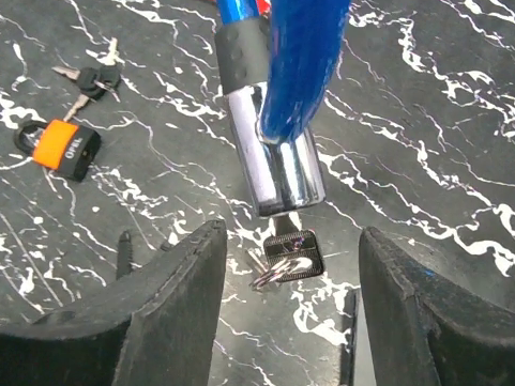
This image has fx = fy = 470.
Edge to edge, how wide is the lock near (64,150)?
=> 4.3 cm
distance from camera to the lock near (64,150)?
=> 40.0 cm
